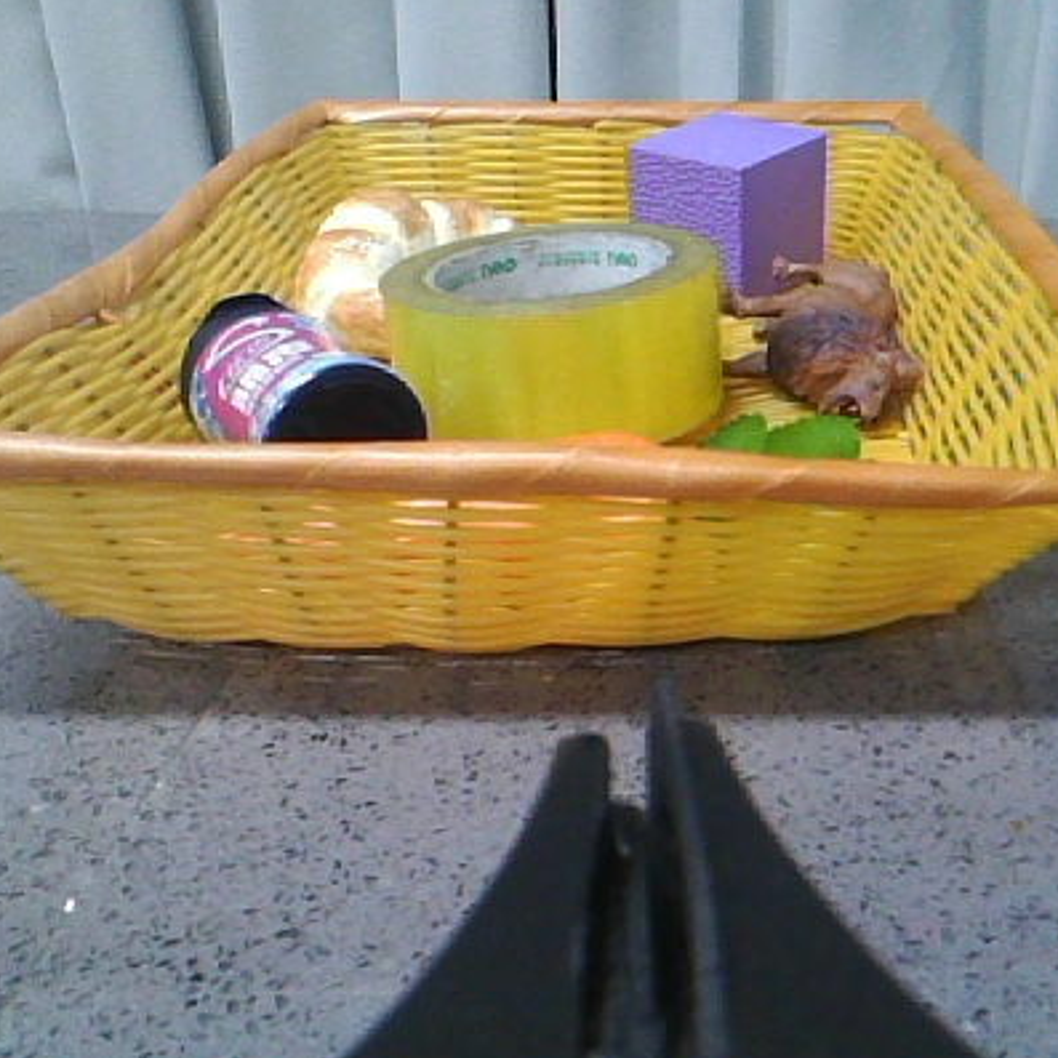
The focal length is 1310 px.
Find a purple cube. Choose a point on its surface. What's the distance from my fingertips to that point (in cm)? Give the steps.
Where the fingertips would meet: at (648, 830), depth ≈ 11.7 cm
Purple cube: at (728, 198), depth ≈ 50.7 cm
Ahead = object depth − fingertip depth = 50.7 − 11.7 = 39.0 cm
Right of the fingertips ≈ 4.1 cm
Down from the fingertips ≈ -13.7 cm
Total distance = √(ahead² + right² + down²) = √(39.0² + 4.1² + (-13.7)²) = 41.5 cm
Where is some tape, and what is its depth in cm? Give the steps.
Position in the image: (550, 334)
Edges: (387, 333), (718, 333)
Apparent size = 718 − 387 = 331 px
True size ≈ 10.4 cm
Depth = focal length × true size ÷ apparent size = 1310 × 10.4 ÷ 331 = 41.2 cm
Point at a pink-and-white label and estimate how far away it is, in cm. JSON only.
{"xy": [297, 377], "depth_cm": 34.2}
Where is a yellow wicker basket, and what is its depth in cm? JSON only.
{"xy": [494, 531], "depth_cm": 26.9}
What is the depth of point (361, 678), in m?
0.31
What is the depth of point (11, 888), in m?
0.24
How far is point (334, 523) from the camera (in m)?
0.27
